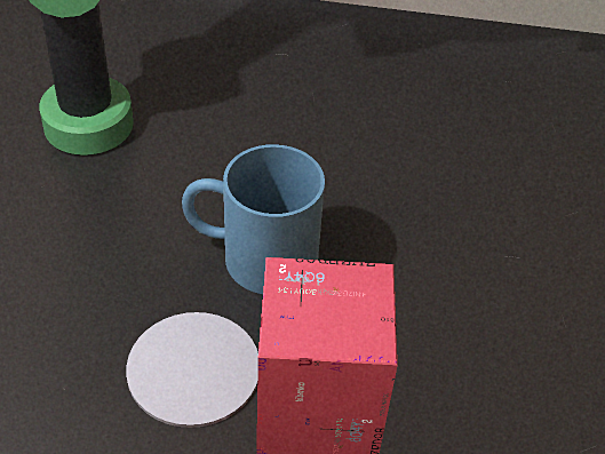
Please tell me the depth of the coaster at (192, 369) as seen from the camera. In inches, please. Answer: 29.3
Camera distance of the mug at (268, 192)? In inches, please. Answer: 32.3
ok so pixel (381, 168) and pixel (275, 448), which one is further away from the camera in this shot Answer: pixel (381, 168)
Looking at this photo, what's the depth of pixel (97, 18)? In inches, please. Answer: 32.6
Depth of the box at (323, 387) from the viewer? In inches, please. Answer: 20.4
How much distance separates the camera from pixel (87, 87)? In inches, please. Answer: 34.0
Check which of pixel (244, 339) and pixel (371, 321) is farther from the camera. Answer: pixel (244, 339)
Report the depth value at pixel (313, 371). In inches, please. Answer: 19.9
